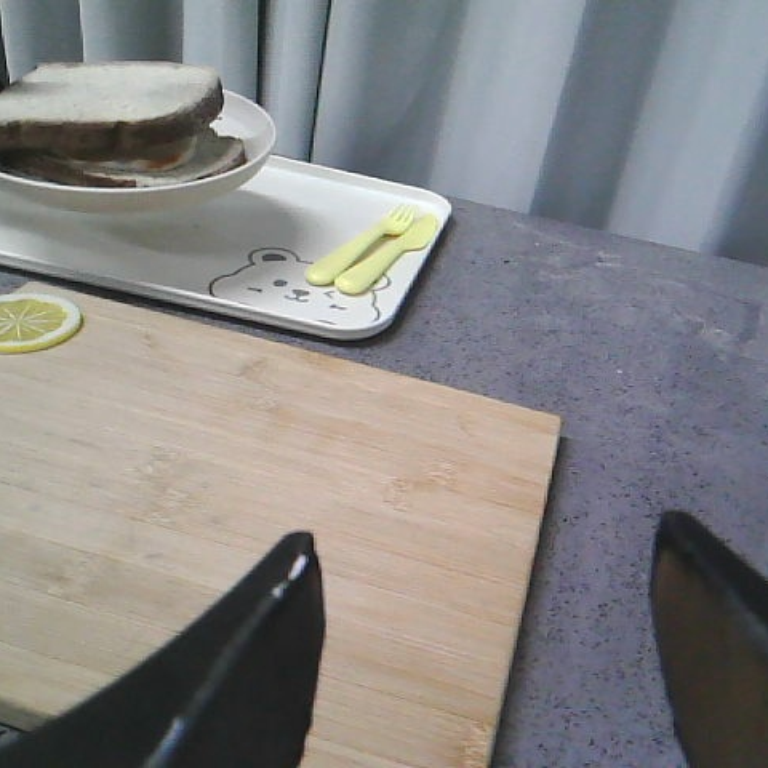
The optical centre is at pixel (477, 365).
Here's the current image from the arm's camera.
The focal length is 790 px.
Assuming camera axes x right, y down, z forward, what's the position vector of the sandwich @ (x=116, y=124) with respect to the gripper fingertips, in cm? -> -21.6, -17.4, 35.1
